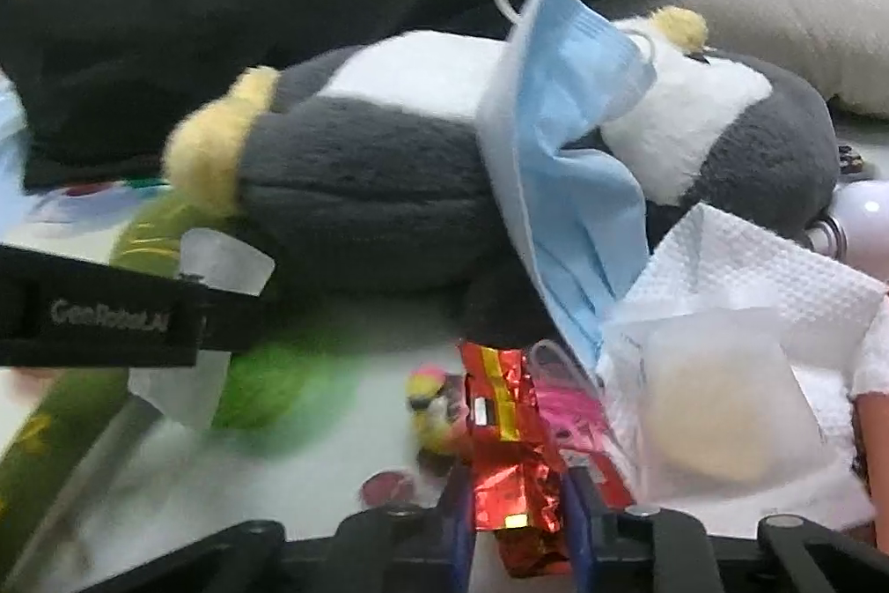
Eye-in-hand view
Input: Relative to the blue face mask, does the red foil wrapper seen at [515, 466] belong to the background or the foreground of the shot?
Output: the foreground
Input: If a ripple spread out evenly in all directions from the camera, which object would it pass first, the blue face mask or the red foil wrapper?
Output: the red foil wrapper
